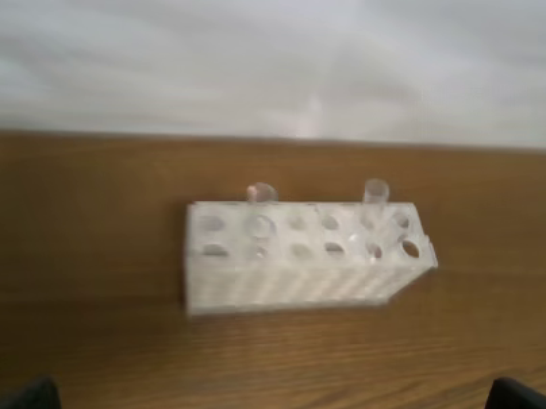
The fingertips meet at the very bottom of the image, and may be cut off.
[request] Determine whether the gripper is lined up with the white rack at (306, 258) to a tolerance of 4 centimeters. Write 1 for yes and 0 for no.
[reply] 0
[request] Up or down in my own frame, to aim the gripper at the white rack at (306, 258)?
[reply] Down.
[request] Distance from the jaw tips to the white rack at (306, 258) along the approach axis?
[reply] Roughly 20.5 centimeters.
